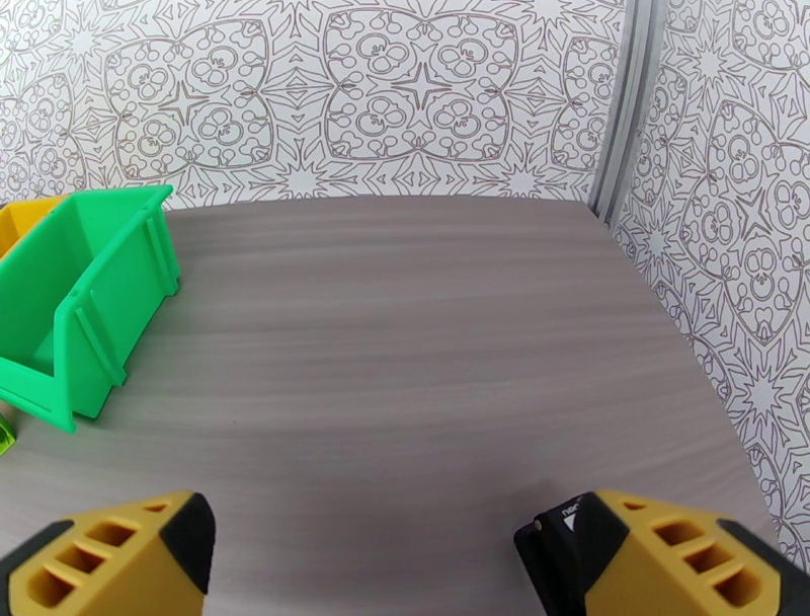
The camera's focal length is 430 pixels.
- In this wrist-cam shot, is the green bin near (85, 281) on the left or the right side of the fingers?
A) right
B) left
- B) left
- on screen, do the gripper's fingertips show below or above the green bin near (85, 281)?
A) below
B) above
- A) below
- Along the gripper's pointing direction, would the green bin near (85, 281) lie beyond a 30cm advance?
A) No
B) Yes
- A) No
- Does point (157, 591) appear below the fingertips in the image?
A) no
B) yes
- B) yes
